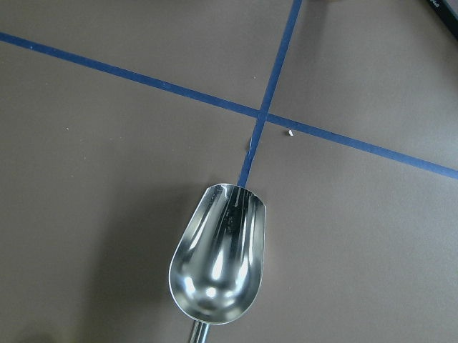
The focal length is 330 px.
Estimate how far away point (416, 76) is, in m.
0.406
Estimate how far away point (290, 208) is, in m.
0.394
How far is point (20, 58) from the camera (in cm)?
39.4
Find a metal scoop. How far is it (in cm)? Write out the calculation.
Pixel: (215, 271)
Edge pixels: (194, 318), (253, 193)
Size in pixels = sqrt((253 - 194)^2 + (318 - 193)^2) = 138 px
Real size: about 14.8 cm
Distance = focal length * real size / size in pixels = 330 * 14.8 / 138 = 35.4 cm
